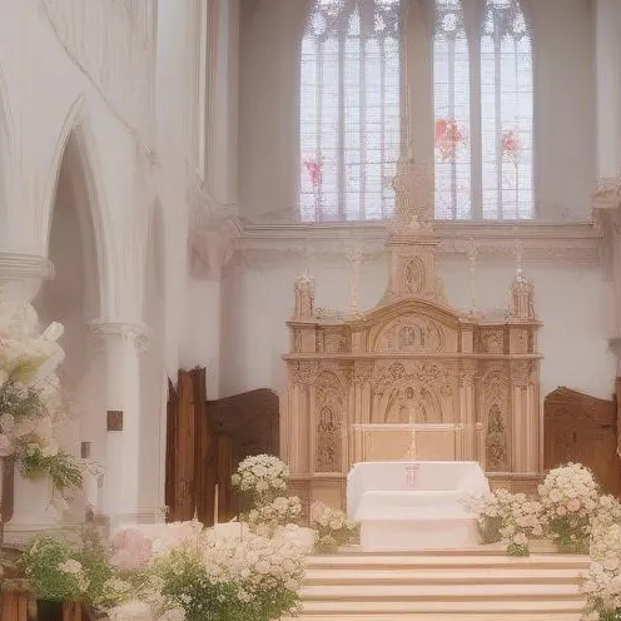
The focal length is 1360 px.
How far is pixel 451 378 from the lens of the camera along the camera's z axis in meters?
19.2

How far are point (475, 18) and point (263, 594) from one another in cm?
1696

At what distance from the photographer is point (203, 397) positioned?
19638mm

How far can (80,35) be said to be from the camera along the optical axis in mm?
13318

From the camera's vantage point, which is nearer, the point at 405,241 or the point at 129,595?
the point at 129,595

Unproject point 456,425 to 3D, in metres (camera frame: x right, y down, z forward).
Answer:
(1.95, 1.54, 18.15)

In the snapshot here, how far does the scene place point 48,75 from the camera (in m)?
12.2

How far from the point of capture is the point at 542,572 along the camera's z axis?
1237 cm

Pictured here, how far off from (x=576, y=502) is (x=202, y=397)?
6993 mm

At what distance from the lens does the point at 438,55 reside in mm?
23462

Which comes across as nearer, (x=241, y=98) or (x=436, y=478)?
(x=436, y=478)

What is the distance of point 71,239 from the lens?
1788 cm

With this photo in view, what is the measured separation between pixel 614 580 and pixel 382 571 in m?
5.41

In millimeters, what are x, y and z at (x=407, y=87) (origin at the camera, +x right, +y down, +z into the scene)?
(1654, -3803, 23127)

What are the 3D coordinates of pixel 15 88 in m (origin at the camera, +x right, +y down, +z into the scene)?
(-2.37, -1.79, 11.20)

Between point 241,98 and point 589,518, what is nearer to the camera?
point 589,518

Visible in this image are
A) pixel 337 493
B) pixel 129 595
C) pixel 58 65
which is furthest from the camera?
pixel 337 493

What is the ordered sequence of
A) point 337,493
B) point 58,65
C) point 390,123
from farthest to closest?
point 390,123, point 337,493, point 58,65

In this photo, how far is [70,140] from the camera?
44.6 ft

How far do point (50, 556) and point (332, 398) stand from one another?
13.4 meters

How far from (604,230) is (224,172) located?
621cm

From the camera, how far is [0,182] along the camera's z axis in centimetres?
1108

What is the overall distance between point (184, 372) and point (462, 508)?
5.60m
